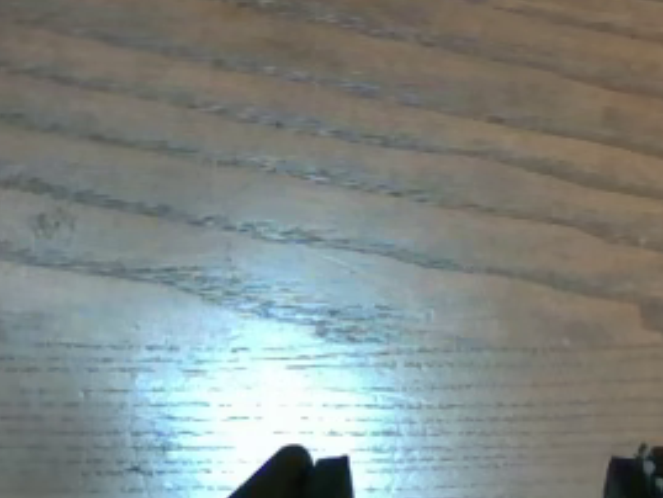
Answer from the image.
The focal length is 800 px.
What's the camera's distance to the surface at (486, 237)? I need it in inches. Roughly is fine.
7 inches
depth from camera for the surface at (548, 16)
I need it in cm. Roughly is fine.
16 centimeters
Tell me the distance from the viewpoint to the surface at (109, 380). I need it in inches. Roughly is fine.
7 inches
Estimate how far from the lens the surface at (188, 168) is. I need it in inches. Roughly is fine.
7 inches
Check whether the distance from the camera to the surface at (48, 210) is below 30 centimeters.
yep
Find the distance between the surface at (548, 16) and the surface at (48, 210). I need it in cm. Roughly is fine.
11 centimeters
